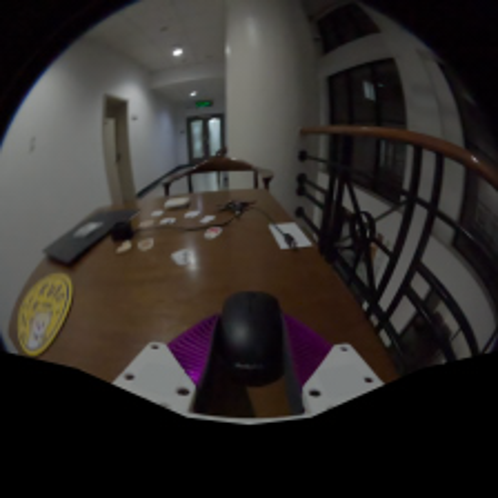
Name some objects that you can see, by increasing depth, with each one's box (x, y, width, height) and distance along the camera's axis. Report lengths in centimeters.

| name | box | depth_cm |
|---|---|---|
| small white sticker | [171, 249, 22, 18] | 31.5 |
| black cable | [249, 207, 49, 44] | 35.2 |
| small white sticker | [138, 238, 15, 13] | 35.5 |
| black power adapter | [111, 220, 22, 22] | 36.5 |
| small white sticker | [205, 227, 17, 13] | 39.1 |
| white paper sheet | [269, 222, 42, 27] | 40.7 |
| wooden chair | [162, 149, 111, 47] | 122.3 |

